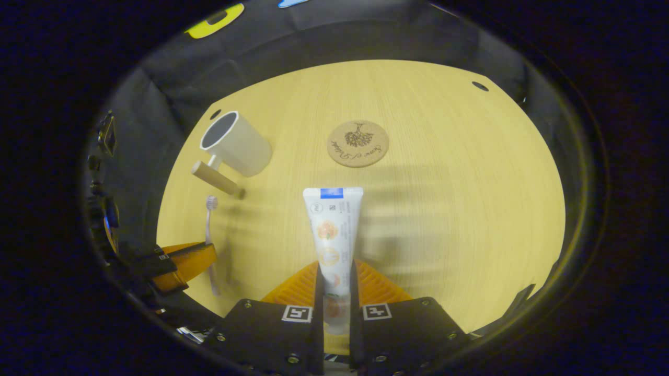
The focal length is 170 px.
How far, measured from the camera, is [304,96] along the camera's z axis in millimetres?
327

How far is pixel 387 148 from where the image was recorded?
0.731 ft

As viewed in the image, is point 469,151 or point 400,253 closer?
point 400,253

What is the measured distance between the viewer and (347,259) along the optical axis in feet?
0.369

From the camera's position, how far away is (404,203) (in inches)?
7.44

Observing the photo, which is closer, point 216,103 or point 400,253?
point 400,253

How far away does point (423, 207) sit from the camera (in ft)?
0.597

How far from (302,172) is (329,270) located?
0.536 feet

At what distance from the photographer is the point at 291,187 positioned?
0.230 metres

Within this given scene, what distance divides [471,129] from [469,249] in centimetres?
22.9

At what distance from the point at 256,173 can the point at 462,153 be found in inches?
12.94

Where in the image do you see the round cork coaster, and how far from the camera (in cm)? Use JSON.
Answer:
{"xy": [358, 143], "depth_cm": 23.6}

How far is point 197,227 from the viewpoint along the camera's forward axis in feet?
0.807

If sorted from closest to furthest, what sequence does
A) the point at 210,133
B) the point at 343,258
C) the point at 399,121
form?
1. the point at 343,258
2. the point at 210,133
3. the point at 399,121

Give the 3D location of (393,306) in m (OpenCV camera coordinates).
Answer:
(0.029, 0.065, 0.063)

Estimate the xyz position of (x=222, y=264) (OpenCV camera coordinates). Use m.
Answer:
(-0.187, 0.135, 0.205)

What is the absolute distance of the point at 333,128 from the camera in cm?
26.0

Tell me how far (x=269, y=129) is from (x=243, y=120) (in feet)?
0.378

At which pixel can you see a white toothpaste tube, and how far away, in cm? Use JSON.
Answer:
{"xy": [331, 224], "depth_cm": 10.3}
